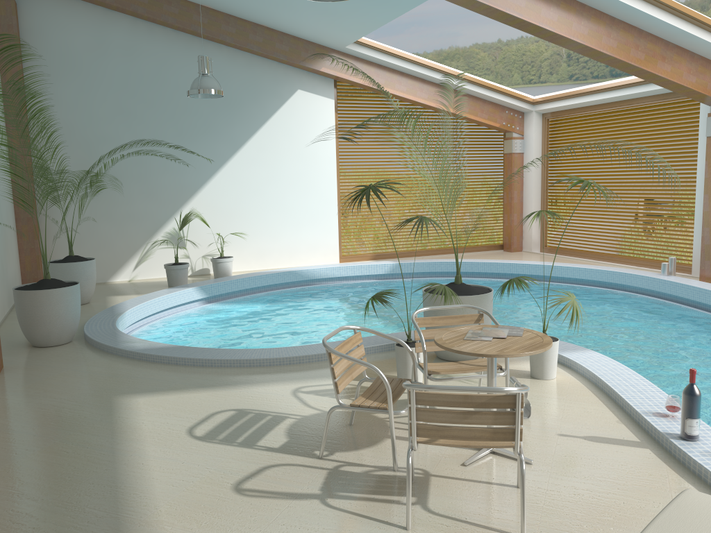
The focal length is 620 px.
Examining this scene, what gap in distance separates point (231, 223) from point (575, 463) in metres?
8.98

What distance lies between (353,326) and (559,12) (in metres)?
5.50

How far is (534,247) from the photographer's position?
535 inches

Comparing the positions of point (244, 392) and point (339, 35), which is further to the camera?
point (339, 35)

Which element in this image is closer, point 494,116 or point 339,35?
point 339,35

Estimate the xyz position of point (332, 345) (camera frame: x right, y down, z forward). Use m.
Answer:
(-0.22, 0.78, 6.09)

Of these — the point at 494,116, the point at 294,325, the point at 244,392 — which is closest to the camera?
the point at 244,392

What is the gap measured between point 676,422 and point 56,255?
9800mm

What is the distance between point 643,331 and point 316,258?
650cm

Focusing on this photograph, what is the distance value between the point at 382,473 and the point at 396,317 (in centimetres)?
523

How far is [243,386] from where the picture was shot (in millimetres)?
5163

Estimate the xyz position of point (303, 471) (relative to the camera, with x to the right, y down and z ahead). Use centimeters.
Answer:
(-31, 121, 363)

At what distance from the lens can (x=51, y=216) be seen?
1043 cm

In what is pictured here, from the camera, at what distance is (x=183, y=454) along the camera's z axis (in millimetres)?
3894

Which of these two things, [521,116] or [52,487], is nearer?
[52,487]

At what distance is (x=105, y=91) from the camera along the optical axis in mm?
10525

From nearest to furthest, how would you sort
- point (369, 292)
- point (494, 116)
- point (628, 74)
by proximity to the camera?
point (369, 292) → point (494, 116) → point (628, 74)

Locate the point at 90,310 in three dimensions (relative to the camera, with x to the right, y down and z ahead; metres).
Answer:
(-3.67, 0.61, 8.54)

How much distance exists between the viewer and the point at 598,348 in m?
6.95

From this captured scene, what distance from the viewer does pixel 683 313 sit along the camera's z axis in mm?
8544

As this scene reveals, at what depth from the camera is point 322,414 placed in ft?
14.8

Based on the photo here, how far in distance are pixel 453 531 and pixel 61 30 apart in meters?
10.3

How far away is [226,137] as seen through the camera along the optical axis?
11.4 meters
